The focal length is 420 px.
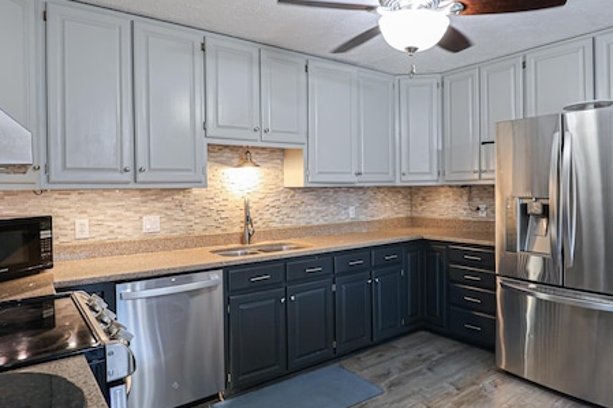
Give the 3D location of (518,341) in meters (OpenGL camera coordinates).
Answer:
(1.42, -0.92, -2.80)

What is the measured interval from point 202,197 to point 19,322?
1699mm

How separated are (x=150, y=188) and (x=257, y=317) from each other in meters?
1.07

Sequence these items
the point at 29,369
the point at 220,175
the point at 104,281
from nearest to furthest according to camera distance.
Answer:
the point at 29,369 → the point at 104,281 → the point at 220,175

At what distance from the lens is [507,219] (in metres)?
2.78

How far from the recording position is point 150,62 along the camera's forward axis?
2.50 m

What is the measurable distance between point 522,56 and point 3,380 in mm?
3535

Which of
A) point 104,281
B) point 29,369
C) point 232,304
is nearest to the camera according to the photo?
point 29,369

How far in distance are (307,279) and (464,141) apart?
6.12 ft

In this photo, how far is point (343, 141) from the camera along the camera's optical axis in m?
3.46

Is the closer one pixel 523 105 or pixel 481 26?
pixel 481 26

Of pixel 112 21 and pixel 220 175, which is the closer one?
pixel 112 21

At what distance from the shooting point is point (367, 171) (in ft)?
11.9

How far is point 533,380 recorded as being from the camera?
273 centimetres

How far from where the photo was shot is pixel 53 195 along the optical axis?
247cm

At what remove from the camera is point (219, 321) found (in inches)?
100

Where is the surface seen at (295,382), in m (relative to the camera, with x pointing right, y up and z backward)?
(-0.07, -1.18, -2.80)

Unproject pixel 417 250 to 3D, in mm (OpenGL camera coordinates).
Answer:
(966, -401, -3624)

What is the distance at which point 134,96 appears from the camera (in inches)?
96.6

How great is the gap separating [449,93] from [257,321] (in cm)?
257

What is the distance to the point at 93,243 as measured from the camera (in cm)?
259

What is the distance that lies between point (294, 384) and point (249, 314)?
578mm
